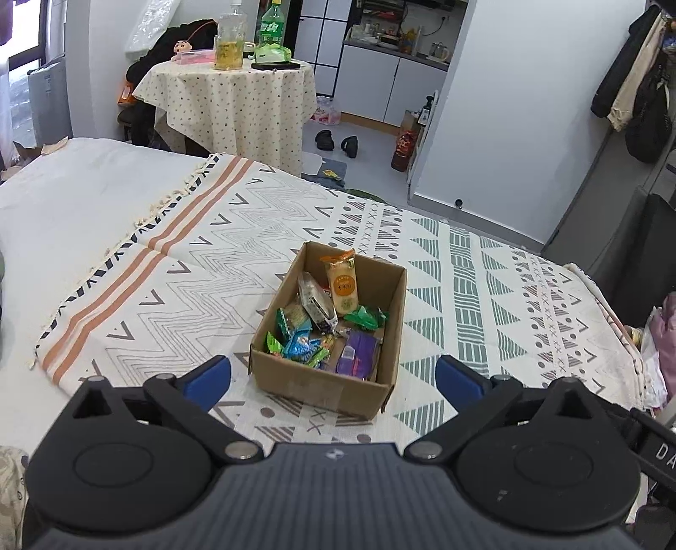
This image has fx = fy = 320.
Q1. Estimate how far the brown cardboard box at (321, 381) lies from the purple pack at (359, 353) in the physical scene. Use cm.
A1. 8.9 cm.

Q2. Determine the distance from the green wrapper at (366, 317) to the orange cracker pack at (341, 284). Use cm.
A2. 5.7 cm.

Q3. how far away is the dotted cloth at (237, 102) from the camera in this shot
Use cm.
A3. 74.2 cm.

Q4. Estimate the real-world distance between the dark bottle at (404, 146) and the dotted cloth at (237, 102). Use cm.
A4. 138.8 cm.

